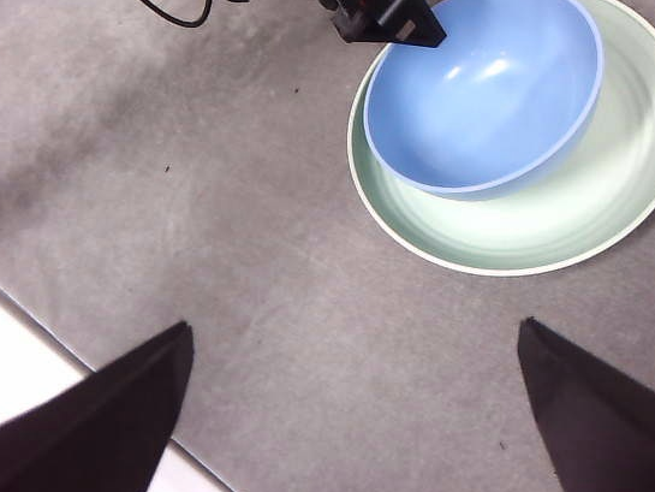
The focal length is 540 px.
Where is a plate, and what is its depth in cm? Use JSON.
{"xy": [635, 161], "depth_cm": 31.6}
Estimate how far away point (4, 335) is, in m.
0.428
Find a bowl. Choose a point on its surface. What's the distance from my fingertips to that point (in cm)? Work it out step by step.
Where the fingertips would meet: at (360, 337), depth ≈ 12.3 cm
Bowl: at (484, 89), depth ≈ 36.3 cm
Forward = object depth - fingertip depth = 36.3 - 12.3 = 24.0 cm
Right of the fingertips ≈ 8.5 cm
Down from the fingertips ≈ -10.9 cm
Total distance = √(forward² + right² + down²) = √(24.0² + 8.5² + (-10.9)²) = 27.7 cm
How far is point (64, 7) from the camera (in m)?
0.553
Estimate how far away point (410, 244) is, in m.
0.328
